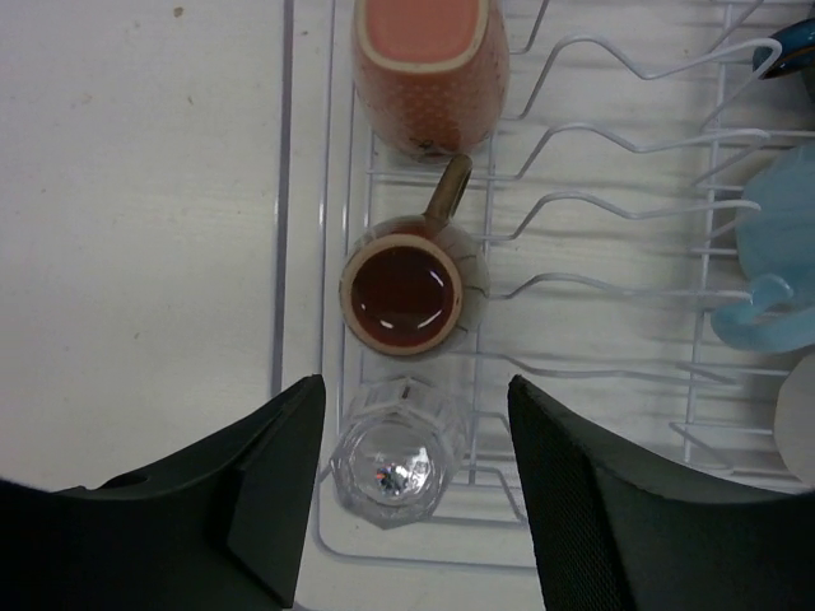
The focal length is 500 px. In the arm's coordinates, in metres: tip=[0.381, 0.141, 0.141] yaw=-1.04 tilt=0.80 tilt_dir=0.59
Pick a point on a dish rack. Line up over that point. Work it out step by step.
Dish rack: at (601, 203)
Spot straight below the gripper: (417, 361)
Gap right in the picture ≈ 0.091 m
Gap up in the picture ≈ 0.067 m
Picture right, in the arm's axes = (cos(yaw), sin(yaw)) = (cos(-1.04), sin(-1.04)) = (0.506, -0.862)
Picture up, in the arm's axes = (-sin(yaw), cos(yaw)) = (0.862, 0.506)
Move = gap right × picture right + gap up × picture up = 0.091 × (0.506, -0.862) + 0.067 × (0.862, 0.506) = (0.104, -0.045) m
Goal = tip + move = (0.381, 0.141) + (0.104, -0.045) = (0.485, 0.096) m
Length of the move = √(0.104² + (-0.045)²) = 0.113 m
Lined up to begin with (within 0.02 m)? 0.113 ≥ 0.02, so no
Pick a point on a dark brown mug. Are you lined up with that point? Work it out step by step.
Dark brown mug: at (414, 283)
Spot straight below the gripper: (417, 361)
Gap right in the picture ≈ -0.001 m
Gap up in the picture ≈ 0.027 m
Picture right, in the arm's axes = (cos(yaw), sin(yaw)) = (cos(-1.04), sin(-1.04)) = (0.506, -0.862)
Picture up, in the arm's axes = (-sin(yaw), cos(yaw)) = (0.862, 0.506)
Move = gap right × picture right + gap up × picture up = -0.001 × (0.506, -0.862) + 0.027 × (0.862, 0.506) = (0.023, 0.015) m
Goal = tip + move = (0.381, 0.141) + (0.023, 0.015) = (0.404, 0.156) m
Length of the move = √(0.023² + 0.015²) = 0.027 m
Lined up (within 0.02 m)? 0.027 ≥ 0.02, so no
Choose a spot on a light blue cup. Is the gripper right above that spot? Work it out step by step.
Light blue cup: at (773, 236)
Spot straight below the gripper: (417, 361)
Gap right in the picture ≈ 0.154 m
Gap up in the picture ≈ 0.047 m
Picture right, in the arm's axes = (cos(yaw), sin(yaw)) = (cos(-1.04), sin(-1.04)) = (0.506, -0.862)
Picture up, in the arm's axes = (-sin(yaw), cos(yaw)) = (0.862, 0.506)
Move = gap right × picture right + gap up × picture up = 0.154 × (0.506, -0.862) + 0.047 × (0.862, 0.506) = (0.118, -0.109) m
Goal = tip + move = (0.381, 0.141) + (0.118, -0.109) = (0.499, 0.032) m
Length of the move = √(0.118² + (-0.109)²) = 0.161 m
Lined up (within 0.02 m)? 0.161 ≥ 0.02, so no
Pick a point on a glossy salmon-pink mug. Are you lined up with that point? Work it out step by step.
Glossy salmon-pink mug: at (431, 57)
Spot straight below the gripper: (417, 361)
Gap right in the picture ≈ 0.005 m
Gap up in the picture ≈ 0.099 m
Picture right, in the arm's axes = (cos(yaw), sin(yaw)) = (cos(-1.04), sin(-1.04)) = (0.506, -0.862)
Picture up, in the arm's axes = (-sin(yaw), cos(yaw)) = (0.862, 0.506)
Move = gap right × picture right + gap up × picture up = 0.005 × (0.506, -0.862) + 0.099 × (0.862, 0.506) = (0.088, 0.046) m
Goal = tip + move = (0.381, 0.141) + (0.088, 0.046) = (0.469, 0.187) m
Length of the move = √(0.088² + 0.046²) = 0.099 m
Lined up (within 0.02 m)? 0.099 ≥ 0.02, so no
